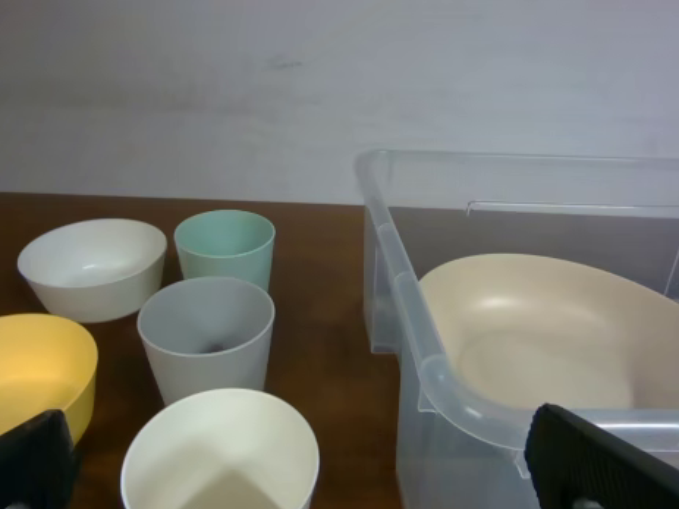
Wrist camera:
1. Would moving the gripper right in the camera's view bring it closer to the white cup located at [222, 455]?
no
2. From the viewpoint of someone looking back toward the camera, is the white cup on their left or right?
right
